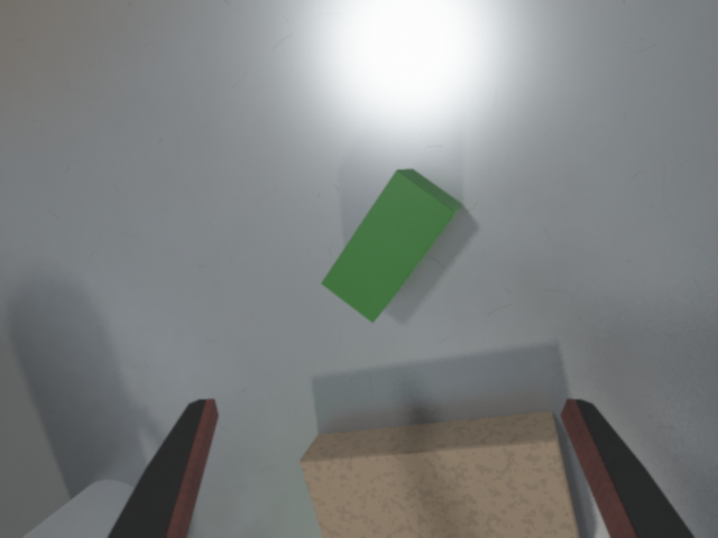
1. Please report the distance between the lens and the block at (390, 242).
19.4 centimetres
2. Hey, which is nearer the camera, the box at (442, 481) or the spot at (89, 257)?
the box at (442, 481)
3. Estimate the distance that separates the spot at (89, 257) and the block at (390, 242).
18.8 centimetres
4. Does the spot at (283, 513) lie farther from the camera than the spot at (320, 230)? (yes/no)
yes
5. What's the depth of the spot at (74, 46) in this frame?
25.6 centimetres
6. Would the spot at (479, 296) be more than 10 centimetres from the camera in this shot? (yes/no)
yes
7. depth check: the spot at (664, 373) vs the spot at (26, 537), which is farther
the spot at (26, 537)
